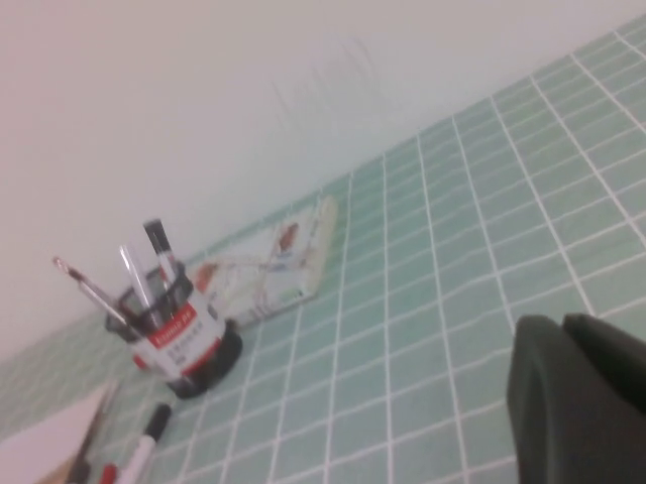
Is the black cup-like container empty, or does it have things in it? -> It has things in it
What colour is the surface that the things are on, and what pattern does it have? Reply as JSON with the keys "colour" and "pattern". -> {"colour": "pale green", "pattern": "grid of white lines"}
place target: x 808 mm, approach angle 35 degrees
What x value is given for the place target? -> 808 mm
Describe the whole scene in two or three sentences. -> A pale green surface with white grid lines slopes across the tilted view, with a plain pale wall behind it. On the left, a dark holder with a red and white label has several pens or markers standing in it, with a white packet-like item with reddish patches behind it and more items lying in front. A dark, blurry part of the gripper shows at the lower right.
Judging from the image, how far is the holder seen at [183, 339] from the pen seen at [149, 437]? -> roughly 9.3 cm
